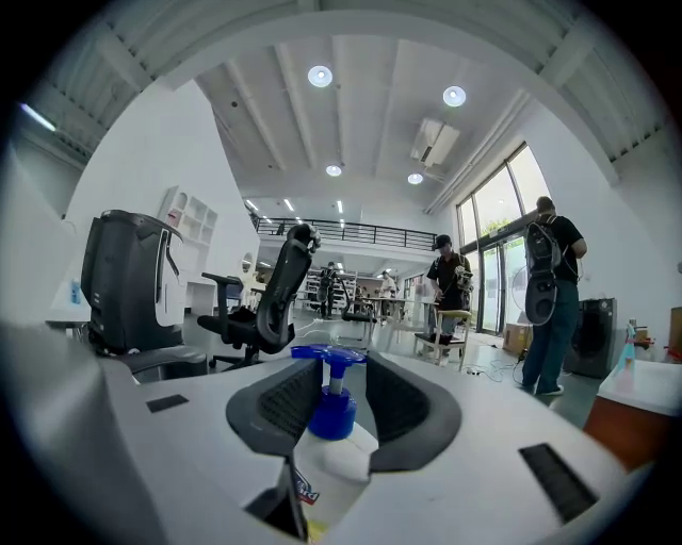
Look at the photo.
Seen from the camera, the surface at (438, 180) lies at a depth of 488 cm.
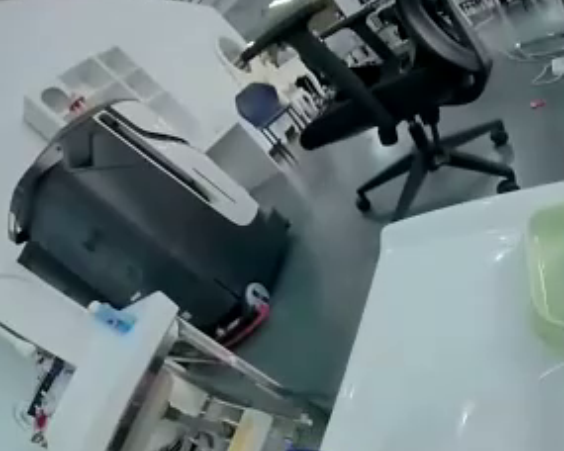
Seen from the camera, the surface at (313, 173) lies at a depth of 231 cm.
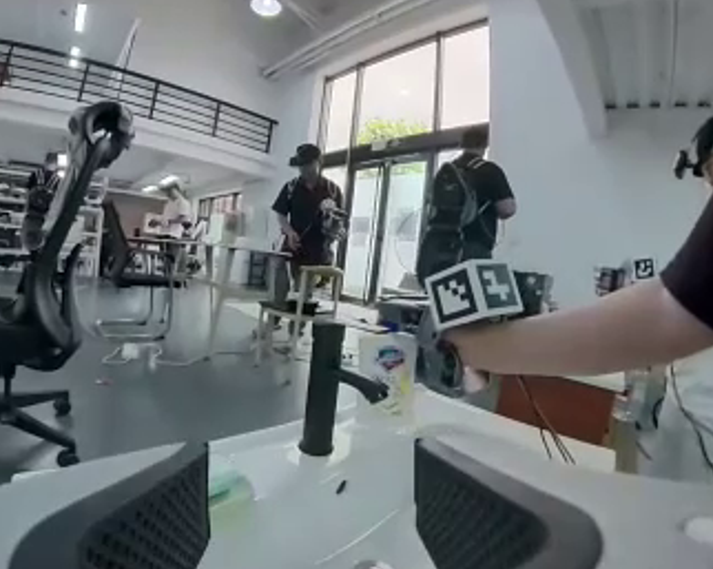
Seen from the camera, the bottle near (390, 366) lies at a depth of 50 cm.
